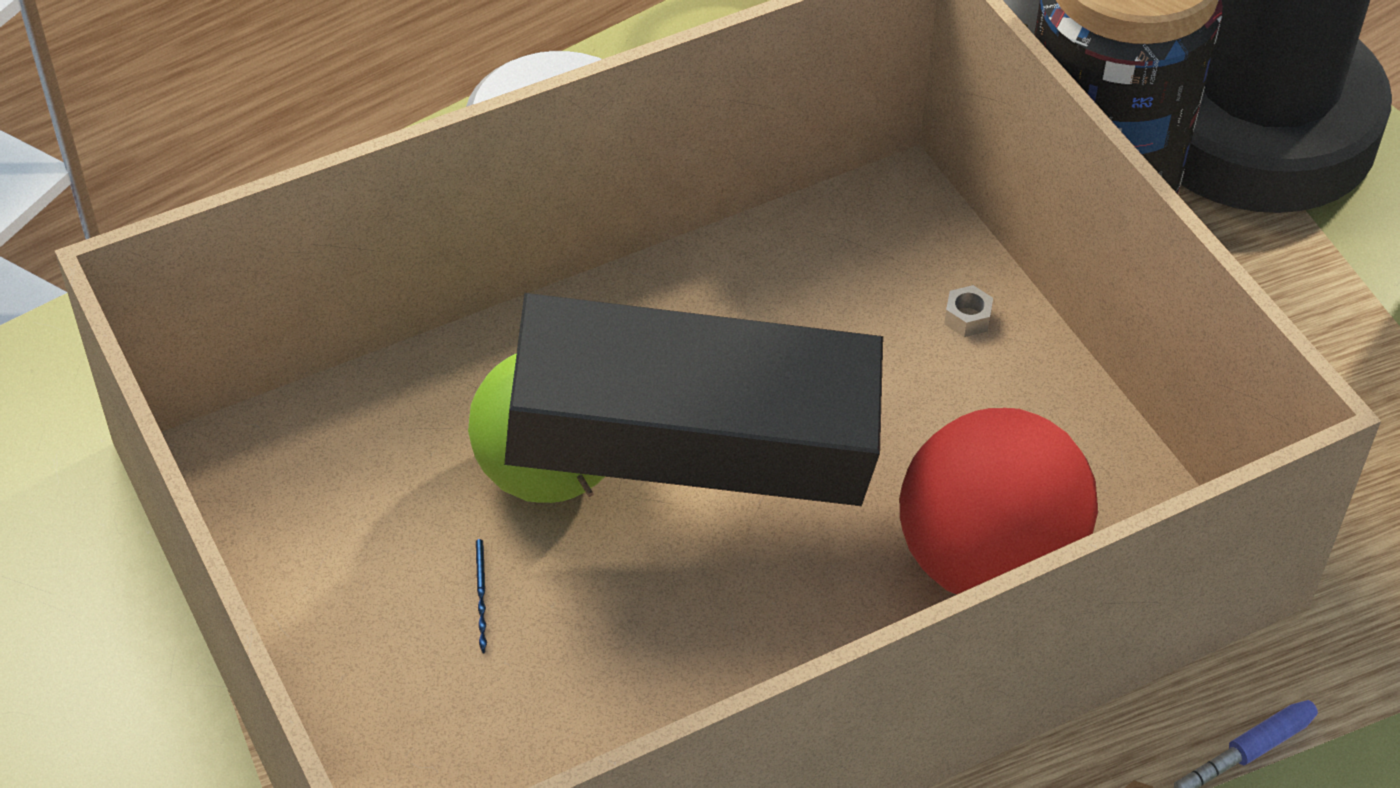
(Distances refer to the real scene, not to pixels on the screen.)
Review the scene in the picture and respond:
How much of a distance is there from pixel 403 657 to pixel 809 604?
0.533 feet

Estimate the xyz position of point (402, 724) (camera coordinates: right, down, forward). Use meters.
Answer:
(-0.114, 0.127, 0.897)

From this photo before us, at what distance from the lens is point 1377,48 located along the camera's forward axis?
232.3 centimetres

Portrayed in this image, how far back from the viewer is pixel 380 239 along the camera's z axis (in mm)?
965

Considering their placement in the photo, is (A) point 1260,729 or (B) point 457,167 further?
(B) point 457,167

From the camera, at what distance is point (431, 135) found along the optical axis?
3.071 feet

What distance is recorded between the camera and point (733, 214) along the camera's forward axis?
1.067 meters

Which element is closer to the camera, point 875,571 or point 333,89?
point 875,571

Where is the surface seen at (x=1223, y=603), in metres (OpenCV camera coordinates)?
(0.201, 0.080, 0.895)

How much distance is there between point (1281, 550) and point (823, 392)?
7.25 inches

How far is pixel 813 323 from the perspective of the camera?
40.42 inches

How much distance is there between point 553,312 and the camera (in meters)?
0.888

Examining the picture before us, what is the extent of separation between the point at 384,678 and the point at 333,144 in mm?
1377

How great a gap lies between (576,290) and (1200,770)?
345 millimetres

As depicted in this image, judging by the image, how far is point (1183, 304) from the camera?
3.053 ft

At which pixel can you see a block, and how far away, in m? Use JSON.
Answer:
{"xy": [695, 400], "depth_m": 0.874}

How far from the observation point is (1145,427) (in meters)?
0.992

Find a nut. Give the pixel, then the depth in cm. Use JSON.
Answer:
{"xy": [968, 301], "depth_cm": 103.0}

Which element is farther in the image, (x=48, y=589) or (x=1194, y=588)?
(x=48, y=589)
